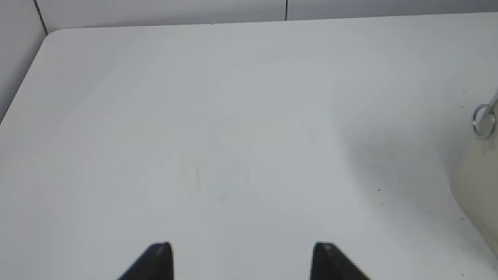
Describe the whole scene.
A plain, pale surface with a few small marks fills most of the view. Two dark, blurry gripper tips poke in from the bottom edge. On the right, a cream-coloured object with a shiny metal ring is partly cut off and casts a soft shadow.
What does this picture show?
It shows a mostly bare white surface with two dark gripper tips at the bottom and part of a pale object with a metal ring at the right edge.
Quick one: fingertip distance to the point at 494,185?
Approximately 0.340 meters
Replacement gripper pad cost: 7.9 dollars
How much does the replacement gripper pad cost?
It costs 7.9 dollars.
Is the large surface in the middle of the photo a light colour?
Yes, it is a light, whitish colour.
